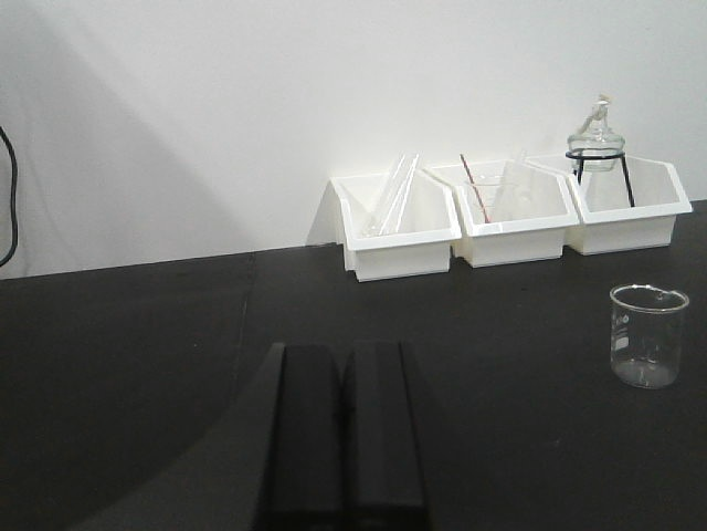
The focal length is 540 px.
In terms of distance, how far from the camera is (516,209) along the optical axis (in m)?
0.888

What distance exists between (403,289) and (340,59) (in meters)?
0.392

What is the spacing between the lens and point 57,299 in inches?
30.92

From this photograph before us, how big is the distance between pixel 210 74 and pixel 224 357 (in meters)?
0.477

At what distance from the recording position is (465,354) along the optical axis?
54.0 centimetres

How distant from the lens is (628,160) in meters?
0.854

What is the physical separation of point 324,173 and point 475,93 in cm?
28.2

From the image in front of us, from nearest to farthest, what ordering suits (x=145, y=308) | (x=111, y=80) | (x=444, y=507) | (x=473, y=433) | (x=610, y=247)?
(x=444, y=507) → (x=473, y=433) → (x=145, y=308) → (x=610, y=247) → (x=111, y=80)

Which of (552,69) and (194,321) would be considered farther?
(552,69)

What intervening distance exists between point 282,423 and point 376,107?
2.765 feet

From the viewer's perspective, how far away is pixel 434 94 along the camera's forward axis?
89.8 centimetres

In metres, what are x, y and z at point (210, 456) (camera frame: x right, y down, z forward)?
(-0.019, 0.031, 0.079)

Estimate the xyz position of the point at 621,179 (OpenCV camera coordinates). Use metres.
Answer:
(0.427, -0.095, 0.837)

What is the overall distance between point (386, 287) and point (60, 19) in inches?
24.27

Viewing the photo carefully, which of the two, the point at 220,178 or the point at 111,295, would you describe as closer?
the point at 111,295

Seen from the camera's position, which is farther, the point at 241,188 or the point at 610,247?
the point at 241,188

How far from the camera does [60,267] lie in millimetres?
904

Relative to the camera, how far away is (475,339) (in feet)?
1.866

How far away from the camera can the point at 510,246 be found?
0.755 metres

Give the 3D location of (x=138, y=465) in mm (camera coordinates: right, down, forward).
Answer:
(-155, 170, 421)

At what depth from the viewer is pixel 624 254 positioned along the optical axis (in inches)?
30.08

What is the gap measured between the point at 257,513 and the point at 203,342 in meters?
0.576

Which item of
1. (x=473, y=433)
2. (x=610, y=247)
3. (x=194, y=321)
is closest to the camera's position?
(x=473, y=433)
